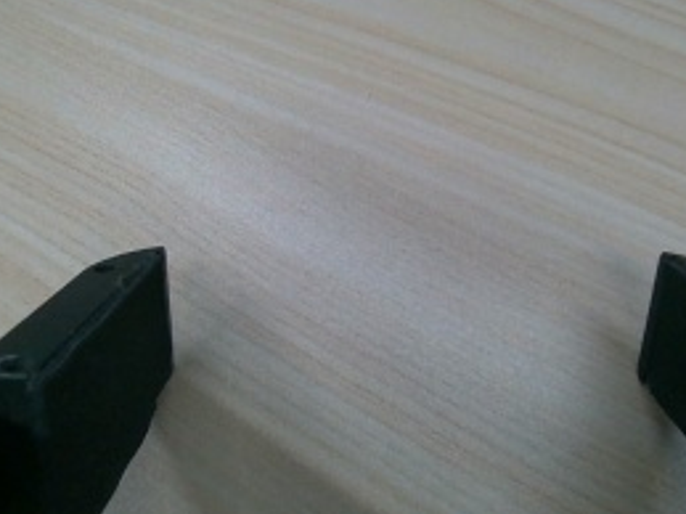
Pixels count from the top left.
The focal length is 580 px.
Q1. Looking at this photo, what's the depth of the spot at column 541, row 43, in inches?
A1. 5.5 inches

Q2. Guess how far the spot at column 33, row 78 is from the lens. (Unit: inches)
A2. 5.3 inches

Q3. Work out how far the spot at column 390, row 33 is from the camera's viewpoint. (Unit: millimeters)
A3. 141 millimeters

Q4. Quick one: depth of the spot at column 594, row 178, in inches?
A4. 4.8 inches

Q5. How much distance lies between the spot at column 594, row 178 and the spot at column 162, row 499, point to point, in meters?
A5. 0.103 meters

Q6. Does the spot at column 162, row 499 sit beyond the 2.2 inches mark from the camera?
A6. Yes

